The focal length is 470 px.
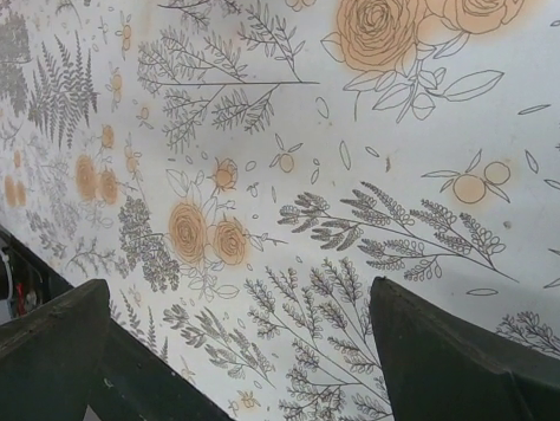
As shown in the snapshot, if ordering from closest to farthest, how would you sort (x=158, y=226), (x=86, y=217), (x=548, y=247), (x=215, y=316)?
1. (x=548, y=247)
2. (x=215, y=316)
3. (x=158, y=226)
4. (x=86, y=217)

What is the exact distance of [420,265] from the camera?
19.1 centimetres

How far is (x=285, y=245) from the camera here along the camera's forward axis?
0.788 feet

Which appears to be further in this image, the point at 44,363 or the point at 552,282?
the point at 552,282

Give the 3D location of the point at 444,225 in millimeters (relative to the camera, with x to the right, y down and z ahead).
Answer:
(63, 6, 183)

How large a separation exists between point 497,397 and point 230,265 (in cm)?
20.6

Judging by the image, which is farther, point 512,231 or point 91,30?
point 91,30

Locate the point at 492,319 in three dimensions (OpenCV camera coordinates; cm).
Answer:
(7.8, 4.0, 17.4)

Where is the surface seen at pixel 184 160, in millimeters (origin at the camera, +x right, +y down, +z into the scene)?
(-60, -31, 290)

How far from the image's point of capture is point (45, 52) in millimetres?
415

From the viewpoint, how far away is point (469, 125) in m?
0.17

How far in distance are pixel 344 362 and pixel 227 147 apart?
0.425ft

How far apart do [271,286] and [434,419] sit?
0.514 feet

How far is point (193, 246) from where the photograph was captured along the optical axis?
0.29 meters

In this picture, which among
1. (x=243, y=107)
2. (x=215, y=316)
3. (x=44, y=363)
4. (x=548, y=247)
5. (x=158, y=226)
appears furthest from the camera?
(x=158, y=226)

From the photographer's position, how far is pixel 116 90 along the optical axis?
0.34m

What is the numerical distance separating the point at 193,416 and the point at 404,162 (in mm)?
238

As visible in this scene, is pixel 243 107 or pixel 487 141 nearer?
pixel 487 141

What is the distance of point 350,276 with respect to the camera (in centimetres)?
21.5

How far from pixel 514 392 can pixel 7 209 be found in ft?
2.00

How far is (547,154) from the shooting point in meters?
0.16

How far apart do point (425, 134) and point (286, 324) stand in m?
0.12

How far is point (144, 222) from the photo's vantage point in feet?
1.09
